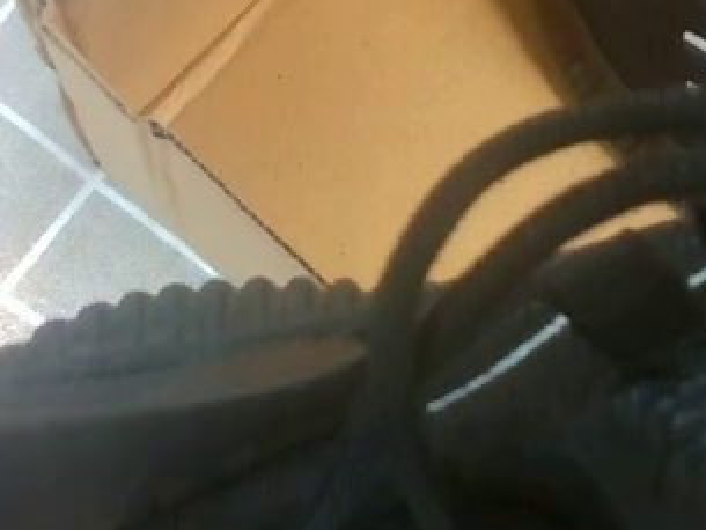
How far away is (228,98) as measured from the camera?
1.212 feet

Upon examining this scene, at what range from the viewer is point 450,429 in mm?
109

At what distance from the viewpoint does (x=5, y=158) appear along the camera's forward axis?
1.240 ft

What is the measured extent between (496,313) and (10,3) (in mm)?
303

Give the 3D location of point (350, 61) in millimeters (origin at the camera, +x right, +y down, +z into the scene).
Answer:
(-1, -54, 374)

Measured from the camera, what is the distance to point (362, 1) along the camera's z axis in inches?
14.84

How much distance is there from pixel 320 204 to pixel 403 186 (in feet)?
0.074

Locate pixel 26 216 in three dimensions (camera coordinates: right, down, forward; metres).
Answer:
(-0.087, -0.013, 0.376)

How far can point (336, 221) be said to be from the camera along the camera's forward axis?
36.6cm

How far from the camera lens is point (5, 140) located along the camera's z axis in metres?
0.379

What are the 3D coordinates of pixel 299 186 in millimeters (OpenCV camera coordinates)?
(-14, -21, 367)

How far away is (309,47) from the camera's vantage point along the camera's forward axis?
0.374m

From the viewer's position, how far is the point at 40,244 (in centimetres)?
37.5

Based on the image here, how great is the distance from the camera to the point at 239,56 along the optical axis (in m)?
0.372

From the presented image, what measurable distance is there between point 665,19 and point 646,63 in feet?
0.038
